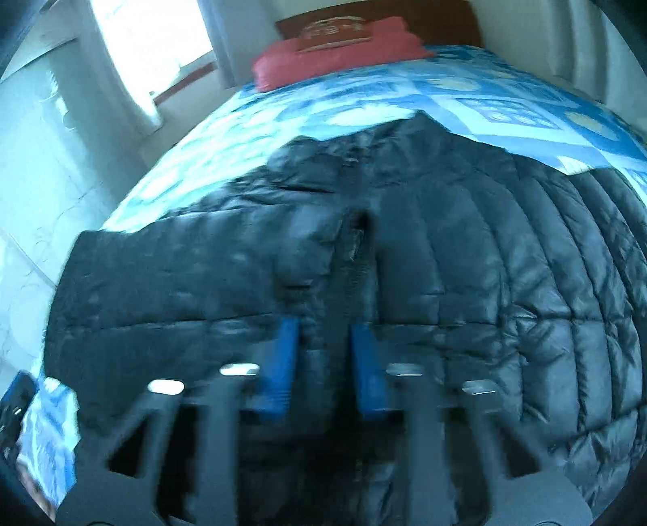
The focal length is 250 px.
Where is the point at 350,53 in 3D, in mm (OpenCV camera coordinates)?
(114, -836, 730)

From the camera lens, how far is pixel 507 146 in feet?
0.701

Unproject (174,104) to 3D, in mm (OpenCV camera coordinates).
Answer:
(-1067, -1154, 1310)

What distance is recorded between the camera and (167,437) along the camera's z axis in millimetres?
42

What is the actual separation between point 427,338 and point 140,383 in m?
0.194

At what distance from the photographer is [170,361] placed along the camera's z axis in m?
0.140

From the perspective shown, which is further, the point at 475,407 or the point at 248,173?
the point at 248,173

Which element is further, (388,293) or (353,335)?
(388,293)

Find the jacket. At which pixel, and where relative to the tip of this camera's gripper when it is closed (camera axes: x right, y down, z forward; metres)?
(465, 251), offset (0.091, -0.044, 0.013)

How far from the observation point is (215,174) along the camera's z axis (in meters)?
0.362

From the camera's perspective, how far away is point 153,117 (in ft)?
4.295

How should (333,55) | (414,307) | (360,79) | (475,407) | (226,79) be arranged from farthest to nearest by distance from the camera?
1. (226,79)
2. (333,55)
3. (360,79)
4. (414,307)
5. (475,407)

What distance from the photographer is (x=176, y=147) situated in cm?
68.5

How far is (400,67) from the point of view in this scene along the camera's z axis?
0.606 meters

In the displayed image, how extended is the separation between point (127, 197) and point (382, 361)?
75.3 cm

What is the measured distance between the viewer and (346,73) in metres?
0.689

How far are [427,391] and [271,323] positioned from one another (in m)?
0.104

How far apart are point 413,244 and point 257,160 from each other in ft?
0.935
